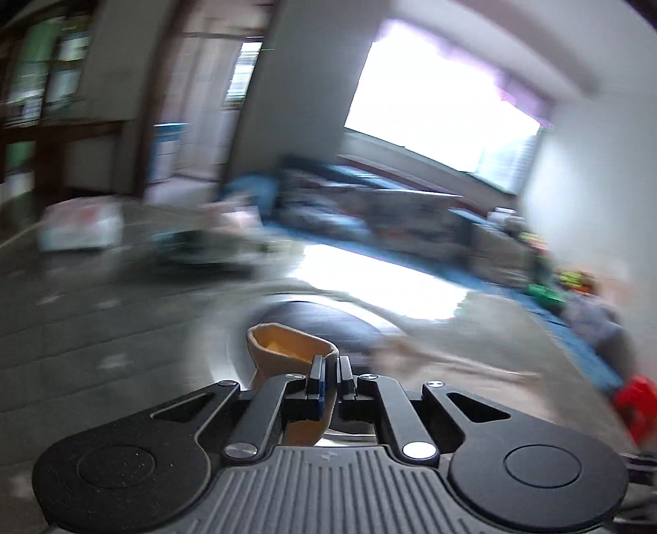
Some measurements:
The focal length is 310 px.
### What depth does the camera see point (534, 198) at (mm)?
The camera is 2447 mm from point (534, 198).

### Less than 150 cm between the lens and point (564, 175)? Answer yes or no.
no

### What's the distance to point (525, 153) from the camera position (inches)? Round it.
The depth is 99 in.

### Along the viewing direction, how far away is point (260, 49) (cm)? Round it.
Estimated at 150 cm.

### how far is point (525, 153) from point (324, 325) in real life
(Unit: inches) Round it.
About 132 in, straight-line.

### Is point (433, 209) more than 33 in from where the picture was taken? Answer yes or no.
yes

